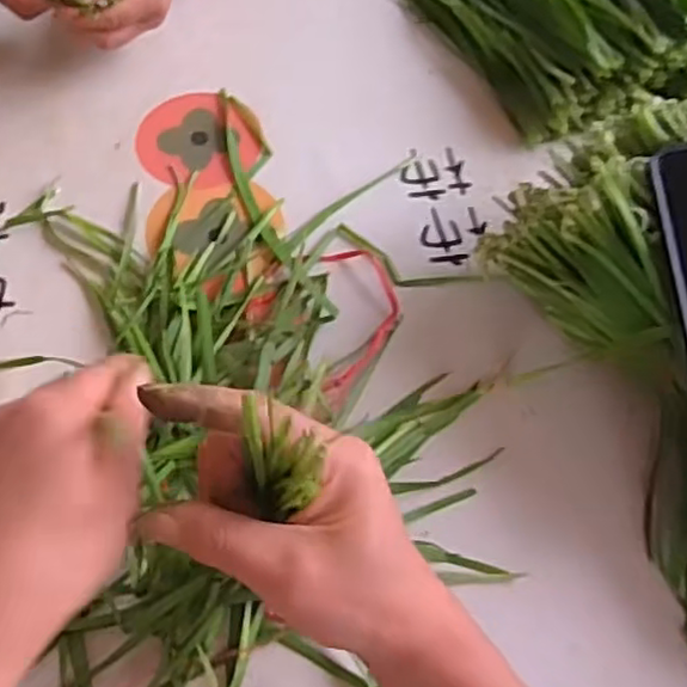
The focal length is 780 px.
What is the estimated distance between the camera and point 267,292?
50.2 cm

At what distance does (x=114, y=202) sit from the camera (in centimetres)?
53.4

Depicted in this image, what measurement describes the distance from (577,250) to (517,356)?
0.08 m

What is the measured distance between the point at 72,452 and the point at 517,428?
279 millimetres

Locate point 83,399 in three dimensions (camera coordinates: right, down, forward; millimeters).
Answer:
(-103, 21, 294)

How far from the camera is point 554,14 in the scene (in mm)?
599

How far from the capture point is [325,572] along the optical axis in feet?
0.95

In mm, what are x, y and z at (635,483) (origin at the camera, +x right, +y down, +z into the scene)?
(151, 73, 462)

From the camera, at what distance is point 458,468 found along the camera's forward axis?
18.09 inches

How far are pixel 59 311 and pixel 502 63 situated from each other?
1.232 feet

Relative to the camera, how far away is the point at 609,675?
0.41 m

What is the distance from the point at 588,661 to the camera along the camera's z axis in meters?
0.41

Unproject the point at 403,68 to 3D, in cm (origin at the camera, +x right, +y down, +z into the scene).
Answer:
(4.2, -21.9, 62.4)

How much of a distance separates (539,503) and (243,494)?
0.21 metres

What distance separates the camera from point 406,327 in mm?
501

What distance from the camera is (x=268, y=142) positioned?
0.57m

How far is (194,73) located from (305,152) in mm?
122
